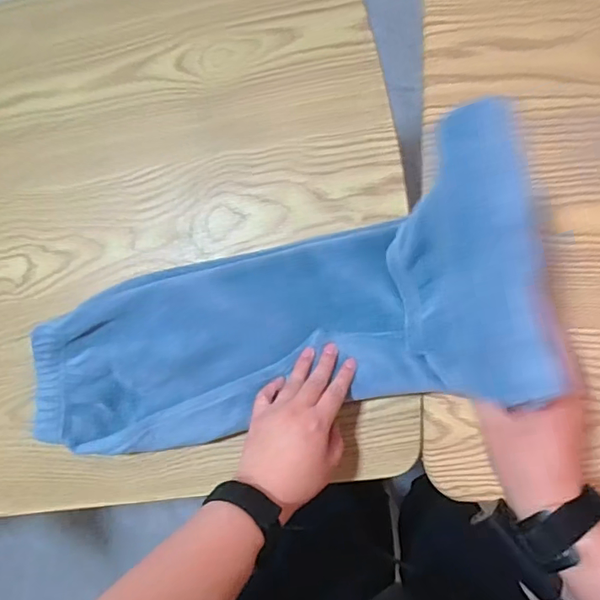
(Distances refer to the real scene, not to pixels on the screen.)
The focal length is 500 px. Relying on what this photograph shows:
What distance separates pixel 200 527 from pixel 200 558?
27 millimetres

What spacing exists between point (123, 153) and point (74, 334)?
207mm

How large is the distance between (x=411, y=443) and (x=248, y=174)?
0.328 m

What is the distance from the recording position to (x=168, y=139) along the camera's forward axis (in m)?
0.557

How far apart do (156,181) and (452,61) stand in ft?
1.111

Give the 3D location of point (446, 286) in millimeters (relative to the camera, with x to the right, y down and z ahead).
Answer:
(118, -11, 407)

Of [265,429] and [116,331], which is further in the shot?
[116,331]

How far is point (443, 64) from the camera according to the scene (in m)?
0.521

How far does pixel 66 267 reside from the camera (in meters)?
0.571

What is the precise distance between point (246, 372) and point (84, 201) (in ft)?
0.887

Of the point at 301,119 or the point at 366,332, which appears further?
the point at 301,119

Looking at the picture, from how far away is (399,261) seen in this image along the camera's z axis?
449mm

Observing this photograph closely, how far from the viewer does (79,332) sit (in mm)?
520

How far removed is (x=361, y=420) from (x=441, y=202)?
233 millimetres

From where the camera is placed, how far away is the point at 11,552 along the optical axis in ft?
4.503

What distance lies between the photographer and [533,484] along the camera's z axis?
1.146 ft

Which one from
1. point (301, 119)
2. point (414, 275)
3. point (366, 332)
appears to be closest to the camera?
point (414, 275)

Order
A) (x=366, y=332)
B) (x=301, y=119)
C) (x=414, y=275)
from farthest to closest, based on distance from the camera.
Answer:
(x=301, y=119) > (x=366, y=332) > (x=414, y=275)

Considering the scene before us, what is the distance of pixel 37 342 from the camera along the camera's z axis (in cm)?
51.0

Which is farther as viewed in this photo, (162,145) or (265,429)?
(162,145)

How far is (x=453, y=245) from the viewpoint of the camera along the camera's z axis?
15.39 inches

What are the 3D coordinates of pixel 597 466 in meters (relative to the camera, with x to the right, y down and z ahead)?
(0.272, 0.152, 0.463)

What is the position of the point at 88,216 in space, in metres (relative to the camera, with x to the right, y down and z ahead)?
(-0.238, -0.093, 0.563)
